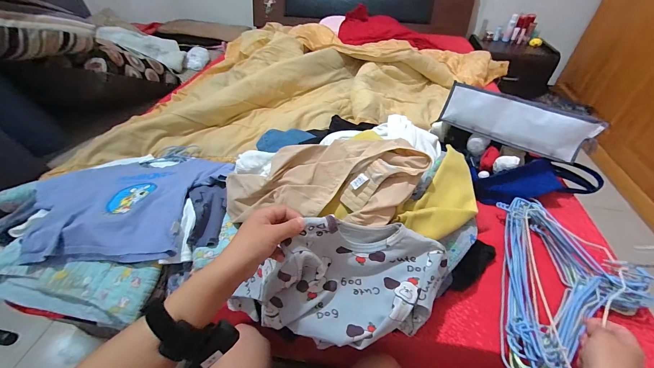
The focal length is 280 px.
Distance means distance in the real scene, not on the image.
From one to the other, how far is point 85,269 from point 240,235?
1.390ft

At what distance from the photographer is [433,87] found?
4.267ft

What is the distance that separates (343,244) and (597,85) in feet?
7.429

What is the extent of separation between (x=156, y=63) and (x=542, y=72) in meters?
2.400

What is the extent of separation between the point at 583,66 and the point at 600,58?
0.135 m

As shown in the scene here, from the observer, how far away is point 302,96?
125.9 centimetres

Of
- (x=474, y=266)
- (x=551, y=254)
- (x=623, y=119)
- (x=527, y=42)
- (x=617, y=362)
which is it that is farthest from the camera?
(x=527, y=42)

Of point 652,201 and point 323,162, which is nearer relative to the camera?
point 323,162

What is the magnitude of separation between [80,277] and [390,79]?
1237 millimetres

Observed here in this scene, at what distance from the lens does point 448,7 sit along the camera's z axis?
2098mm

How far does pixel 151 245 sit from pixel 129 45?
173.4 centimetres

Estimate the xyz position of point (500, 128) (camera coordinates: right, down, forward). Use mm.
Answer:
(482, -156, 771)

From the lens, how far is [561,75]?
2.097 m

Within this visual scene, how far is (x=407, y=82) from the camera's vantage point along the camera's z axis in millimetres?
1297

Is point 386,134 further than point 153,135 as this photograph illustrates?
No

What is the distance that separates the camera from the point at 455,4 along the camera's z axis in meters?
2.059

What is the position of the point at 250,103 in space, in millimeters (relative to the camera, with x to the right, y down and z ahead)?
(-300, -314, 1081)

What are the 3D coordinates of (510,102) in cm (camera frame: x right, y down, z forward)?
(48.7, -21.7, 73.6)

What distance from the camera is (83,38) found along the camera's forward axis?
1.046 metres

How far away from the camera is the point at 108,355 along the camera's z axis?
0.281 metres

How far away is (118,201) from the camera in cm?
62.2

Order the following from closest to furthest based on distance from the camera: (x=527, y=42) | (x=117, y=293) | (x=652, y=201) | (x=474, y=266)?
(x=117, y=293)
(x=474, y=266)
(x=652, y=201)
(x=527, y=42)

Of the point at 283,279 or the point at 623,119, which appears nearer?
the point at 283,279
